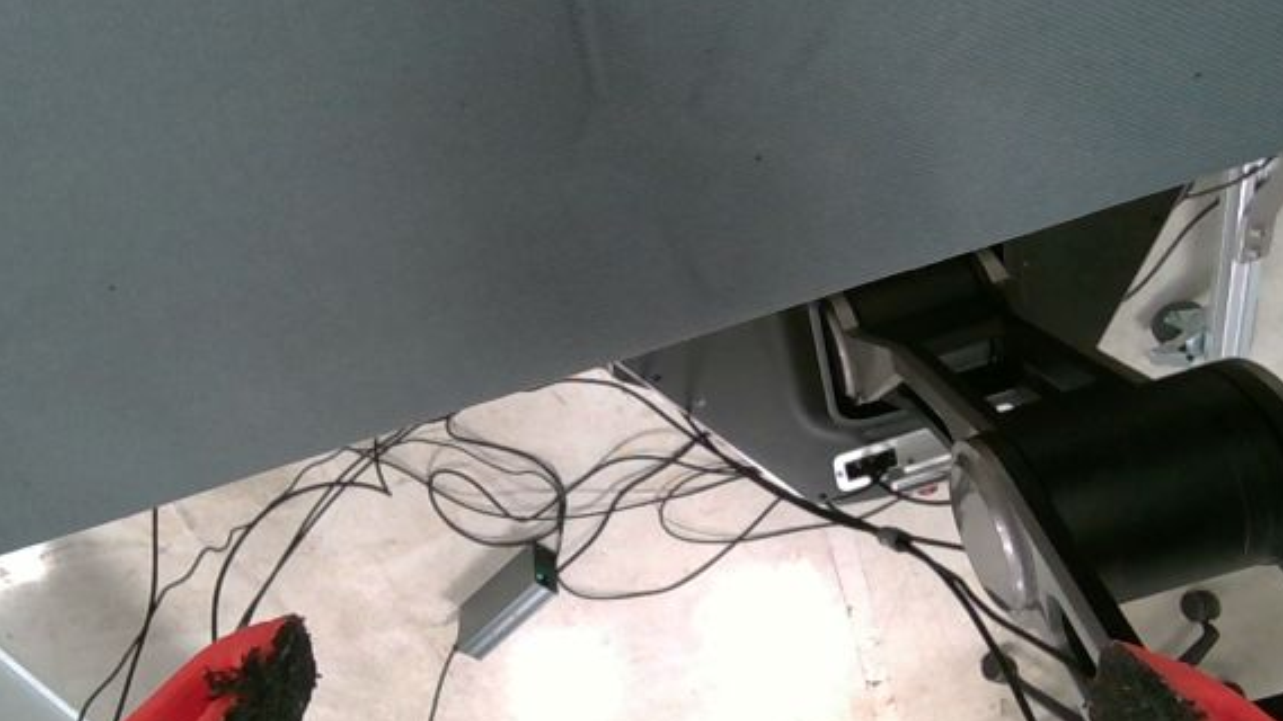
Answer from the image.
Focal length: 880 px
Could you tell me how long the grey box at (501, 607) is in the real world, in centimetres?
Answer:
23.7
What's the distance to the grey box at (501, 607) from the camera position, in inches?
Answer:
56.6
